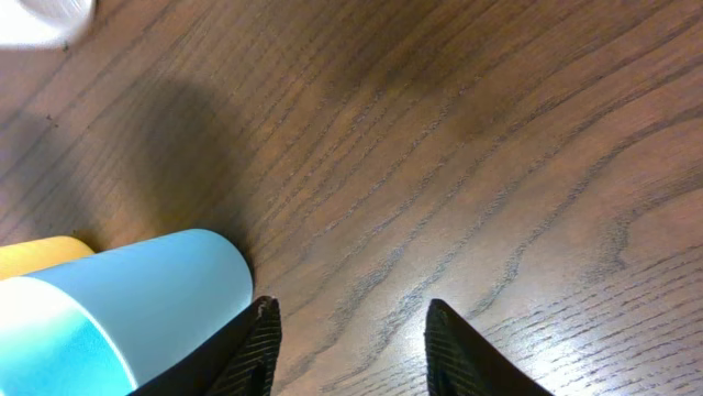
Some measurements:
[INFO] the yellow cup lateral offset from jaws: left: 7.0 in
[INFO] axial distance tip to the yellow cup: 3.8 in
